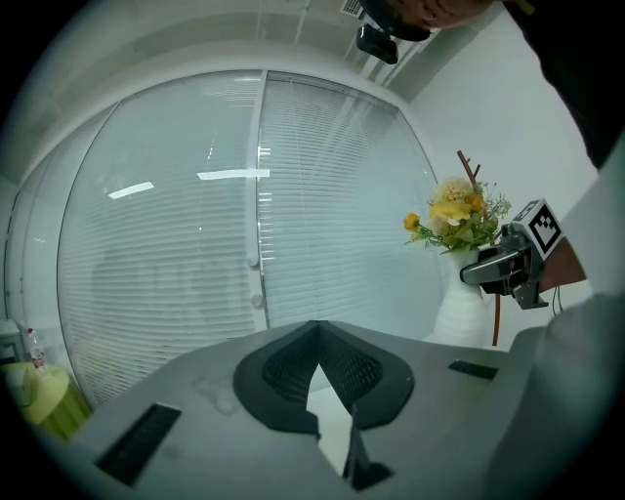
> the depth at the spot at pixel <187, 256>?
31.0 cm.
> i need the depth for the spot at pixel <364, 359>
6.1 cm.
> So how far away from us is the spot at pixel <319, 328> in this picture?
9.6 cm.
> I'd like the distance from the camera to the spot at pixel <269, 184>.
40.7 cm.
> Please report the distance between the lens and the spot at pixel <287, 370>.
6.8 cm.
> Depth order question: does the spot at pixel <299, 139> come after the spot at pixel <337, 328> going away from the camera?
Yes.
